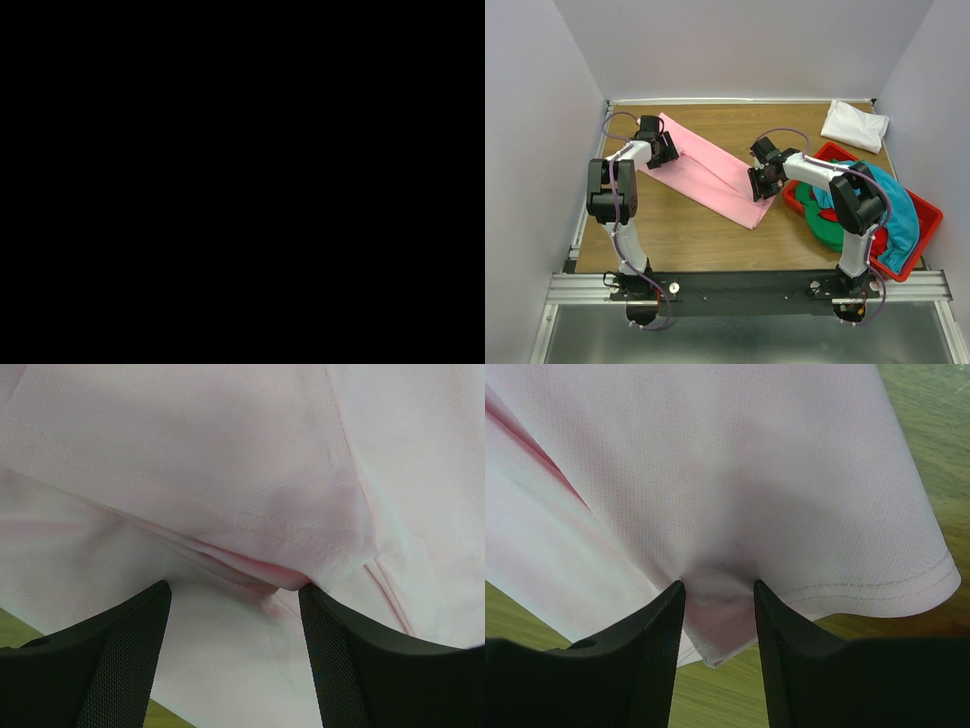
### How far is the pink cloth at (x=720, y=614) from the end of the gripper fingers?
The gap from the gripper tips to the pink cloth at (x=720, y=614) is around 1.0 inches.

